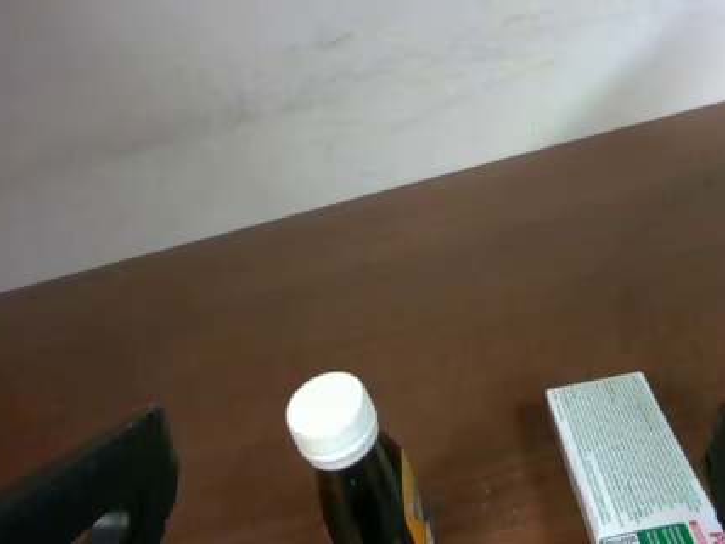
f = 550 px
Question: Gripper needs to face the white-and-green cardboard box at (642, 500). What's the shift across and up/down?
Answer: Shift 83 millimeters right and 126 millimeters down.

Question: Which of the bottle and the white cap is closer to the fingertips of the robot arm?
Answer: I'd say the white cap.

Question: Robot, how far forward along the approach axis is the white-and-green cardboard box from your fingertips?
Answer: Still 87 millimeters.

